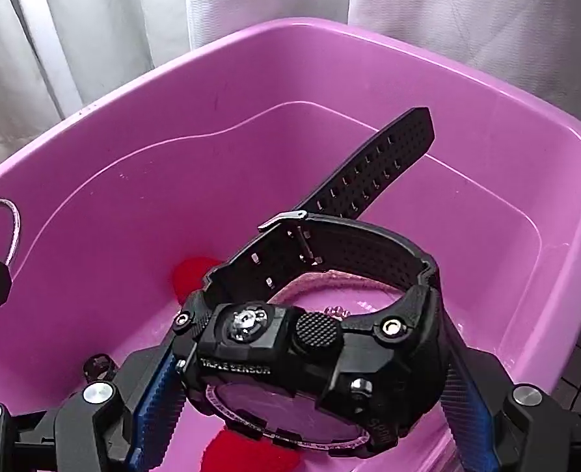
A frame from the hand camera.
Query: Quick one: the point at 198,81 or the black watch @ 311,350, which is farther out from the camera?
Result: the point at 198,81
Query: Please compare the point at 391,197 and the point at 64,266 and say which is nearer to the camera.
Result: the point at 64,266
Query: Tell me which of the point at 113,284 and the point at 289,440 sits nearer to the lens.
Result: the point at 289,440
